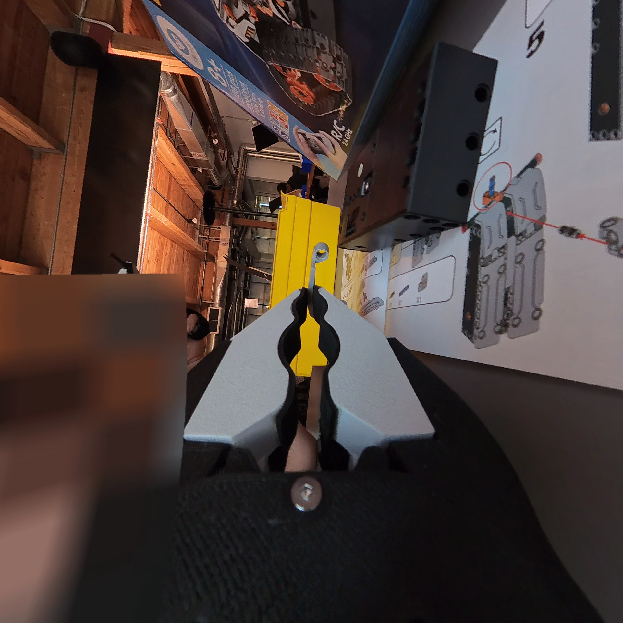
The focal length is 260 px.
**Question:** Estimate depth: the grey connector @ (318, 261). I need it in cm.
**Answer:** 13 centimeters

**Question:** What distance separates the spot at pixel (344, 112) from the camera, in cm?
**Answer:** 19 centimeters

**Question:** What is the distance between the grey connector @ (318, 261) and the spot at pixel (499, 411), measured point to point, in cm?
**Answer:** 9 centimeters

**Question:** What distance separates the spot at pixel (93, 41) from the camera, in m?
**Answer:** 2.46 meters

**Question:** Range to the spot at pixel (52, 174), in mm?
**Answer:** 2597 millimeters

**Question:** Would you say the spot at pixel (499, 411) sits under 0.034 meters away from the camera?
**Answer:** nope

